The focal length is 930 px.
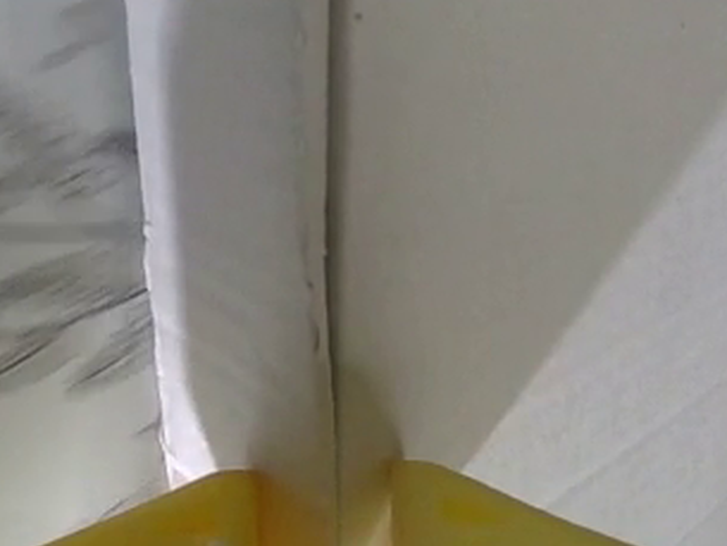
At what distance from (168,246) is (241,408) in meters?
0.018

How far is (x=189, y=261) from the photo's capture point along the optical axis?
9.4 centimetres

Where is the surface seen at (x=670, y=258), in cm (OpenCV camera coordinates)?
(4.1, -0.2, 12.9)

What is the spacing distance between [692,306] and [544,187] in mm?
52

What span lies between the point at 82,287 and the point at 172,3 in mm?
32

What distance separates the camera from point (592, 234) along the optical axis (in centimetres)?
11.1

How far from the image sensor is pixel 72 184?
0.092 meters

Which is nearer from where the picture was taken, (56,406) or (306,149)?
(306,149)

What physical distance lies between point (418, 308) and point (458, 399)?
0.050ft

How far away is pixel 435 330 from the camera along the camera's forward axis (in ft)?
0.307

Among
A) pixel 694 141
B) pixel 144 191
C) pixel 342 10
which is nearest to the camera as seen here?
pixel 342 10

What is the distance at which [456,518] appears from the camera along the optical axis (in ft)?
0.274

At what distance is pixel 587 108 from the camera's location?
3.97 inches

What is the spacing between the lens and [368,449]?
0.300 ft

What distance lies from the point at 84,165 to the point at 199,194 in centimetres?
1.3

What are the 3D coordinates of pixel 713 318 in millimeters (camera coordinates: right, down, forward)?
(54, 7, 148)

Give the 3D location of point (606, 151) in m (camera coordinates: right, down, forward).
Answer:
(0.028, -0.014, 0.107)

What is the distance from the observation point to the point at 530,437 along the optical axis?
11.6 centimetres

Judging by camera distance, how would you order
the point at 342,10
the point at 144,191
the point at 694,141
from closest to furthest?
1. the point at 342,10
2. the point at 144,191
3. the point at 694,141

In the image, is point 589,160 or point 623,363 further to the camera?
point 623,363

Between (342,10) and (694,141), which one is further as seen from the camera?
(694,141)

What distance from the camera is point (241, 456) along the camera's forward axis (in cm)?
9.8

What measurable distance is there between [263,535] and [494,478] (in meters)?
0.029
